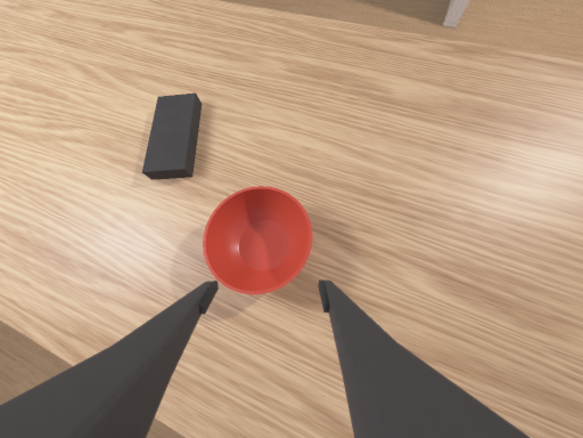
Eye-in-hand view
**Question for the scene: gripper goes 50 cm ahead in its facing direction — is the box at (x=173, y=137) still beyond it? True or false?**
false

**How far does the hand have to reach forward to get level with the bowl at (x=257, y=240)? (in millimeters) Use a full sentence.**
Moving straight along its axis, the tool tip reaches the level of the bowl at (x=257, y=240) after 158 mm.

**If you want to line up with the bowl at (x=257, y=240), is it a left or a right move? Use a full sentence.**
The lateral correction needed for the bowl at (x=257, y=240) is to the left.

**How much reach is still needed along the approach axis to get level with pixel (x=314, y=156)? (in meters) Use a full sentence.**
The fingertips would draw even with pixel (x=314, y=156) after a forward move of 0.220 m.

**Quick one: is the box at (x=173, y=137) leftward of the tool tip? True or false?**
true

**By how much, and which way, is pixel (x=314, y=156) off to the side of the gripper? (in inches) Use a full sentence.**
Laterally, pixel (x=314, y=156) lies away from the gripper tips by 1.7 in to the right.

